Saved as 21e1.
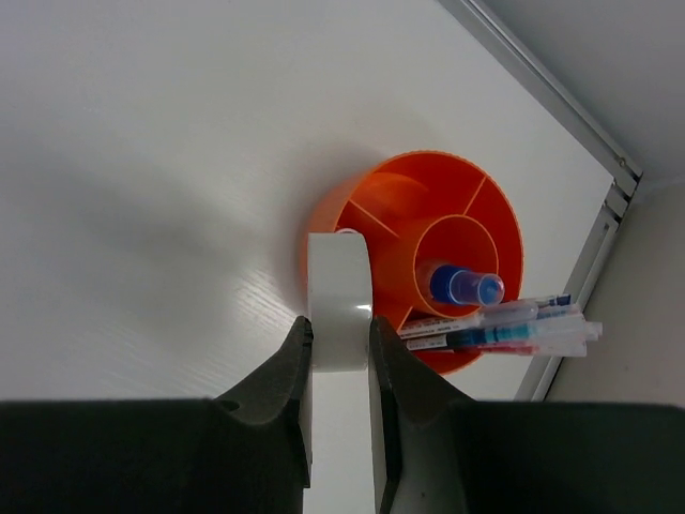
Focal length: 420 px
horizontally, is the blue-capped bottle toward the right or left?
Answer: right
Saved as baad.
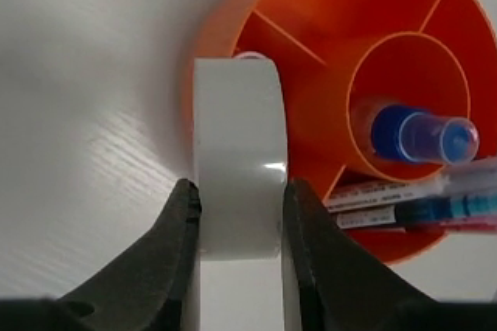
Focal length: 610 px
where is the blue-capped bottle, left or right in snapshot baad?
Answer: right
